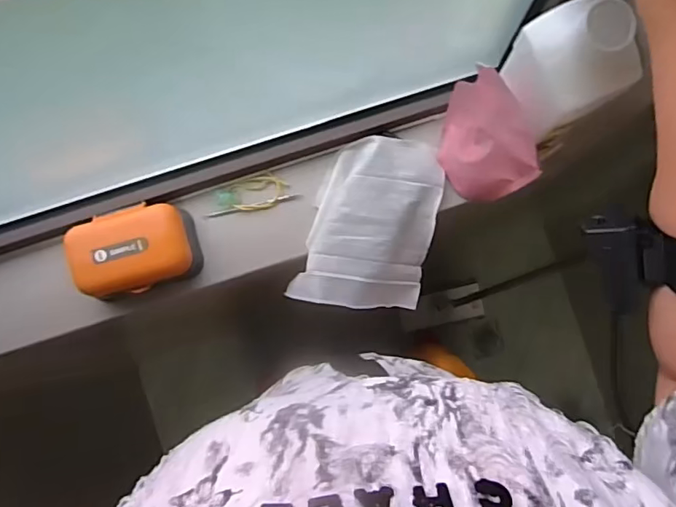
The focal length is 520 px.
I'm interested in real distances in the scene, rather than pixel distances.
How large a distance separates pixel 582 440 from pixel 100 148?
1.967 feet

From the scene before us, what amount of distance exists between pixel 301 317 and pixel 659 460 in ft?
4.13

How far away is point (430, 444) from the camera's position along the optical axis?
0.28m

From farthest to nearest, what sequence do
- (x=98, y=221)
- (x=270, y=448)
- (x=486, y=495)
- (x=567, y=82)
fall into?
(x=98, y=221), (x=567, y=82), (x=270, y=448), (x=486, y=495)

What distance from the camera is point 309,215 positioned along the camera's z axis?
0.60 meters

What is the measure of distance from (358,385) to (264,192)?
12.52 inches

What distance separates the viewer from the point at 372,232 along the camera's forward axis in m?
0.58

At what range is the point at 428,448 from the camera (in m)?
0.28

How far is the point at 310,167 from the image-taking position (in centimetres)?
60.3

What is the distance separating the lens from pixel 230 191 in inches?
23.61

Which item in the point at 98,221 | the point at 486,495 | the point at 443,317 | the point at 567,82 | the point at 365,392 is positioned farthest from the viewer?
the point at 443,317

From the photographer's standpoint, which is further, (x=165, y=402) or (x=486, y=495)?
(x=165, y=402)

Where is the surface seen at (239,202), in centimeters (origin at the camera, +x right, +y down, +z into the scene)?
(-10.9, -5.5, 59.9)

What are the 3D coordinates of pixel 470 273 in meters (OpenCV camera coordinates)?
(0.389, 0.061, 1.496)

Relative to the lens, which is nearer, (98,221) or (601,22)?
(601,22)

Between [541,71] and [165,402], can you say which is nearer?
[541,71]

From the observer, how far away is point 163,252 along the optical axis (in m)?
0.56

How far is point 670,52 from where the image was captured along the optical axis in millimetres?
253

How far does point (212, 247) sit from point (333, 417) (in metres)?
0.34

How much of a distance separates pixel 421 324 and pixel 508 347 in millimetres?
271

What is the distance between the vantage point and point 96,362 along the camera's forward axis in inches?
53.66

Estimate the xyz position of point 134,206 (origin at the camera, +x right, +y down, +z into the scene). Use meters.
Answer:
(-0.217, -0.048, 0.585)

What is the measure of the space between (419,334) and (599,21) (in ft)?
3.88
